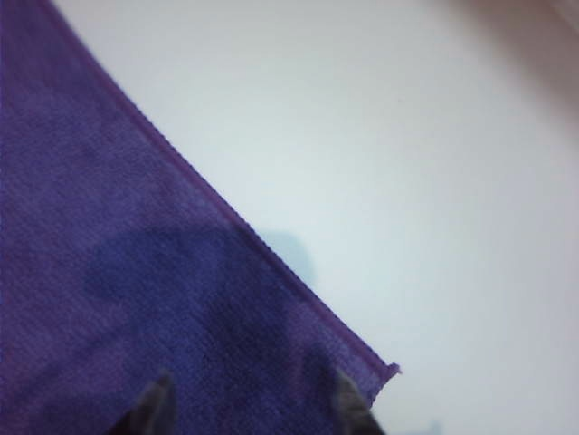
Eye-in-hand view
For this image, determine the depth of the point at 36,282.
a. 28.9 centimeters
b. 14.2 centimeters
b
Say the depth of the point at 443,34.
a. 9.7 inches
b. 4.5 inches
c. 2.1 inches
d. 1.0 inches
a
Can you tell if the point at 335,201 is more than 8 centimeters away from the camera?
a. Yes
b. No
a
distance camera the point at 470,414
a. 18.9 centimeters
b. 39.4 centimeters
a
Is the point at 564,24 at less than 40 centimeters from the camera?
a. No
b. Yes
b
